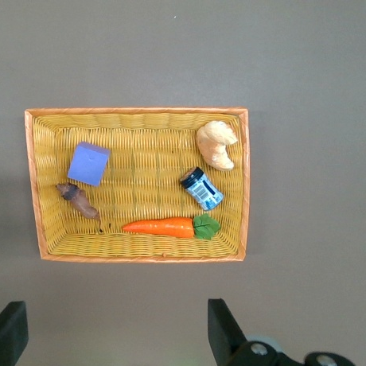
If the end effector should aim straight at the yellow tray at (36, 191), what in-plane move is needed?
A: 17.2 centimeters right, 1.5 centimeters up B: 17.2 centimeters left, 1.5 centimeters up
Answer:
B
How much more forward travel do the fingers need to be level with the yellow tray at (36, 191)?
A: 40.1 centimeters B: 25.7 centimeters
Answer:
A
